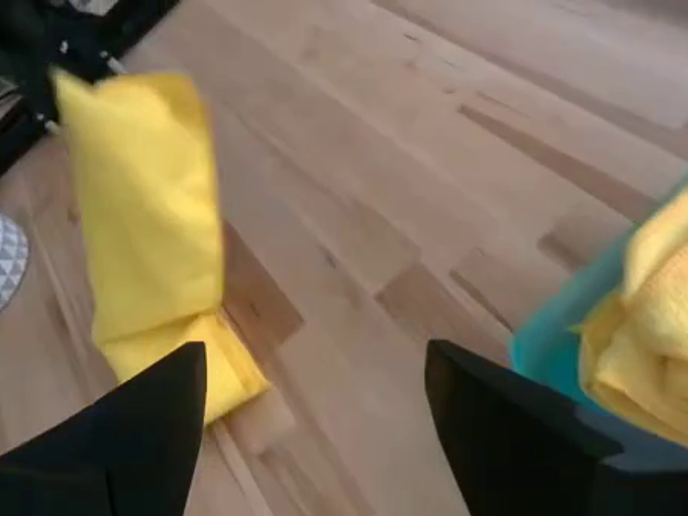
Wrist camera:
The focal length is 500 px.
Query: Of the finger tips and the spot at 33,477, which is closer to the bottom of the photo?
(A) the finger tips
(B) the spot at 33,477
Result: B
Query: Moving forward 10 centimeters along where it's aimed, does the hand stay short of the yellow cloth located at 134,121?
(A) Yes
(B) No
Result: A
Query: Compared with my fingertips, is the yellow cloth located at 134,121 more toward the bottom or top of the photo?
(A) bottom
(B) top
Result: B
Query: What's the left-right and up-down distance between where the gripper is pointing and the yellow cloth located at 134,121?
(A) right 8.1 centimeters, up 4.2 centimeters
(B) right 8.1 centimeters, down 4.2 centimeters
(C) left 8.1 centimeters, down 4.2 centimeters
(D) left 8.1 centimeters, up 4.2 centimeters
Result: D
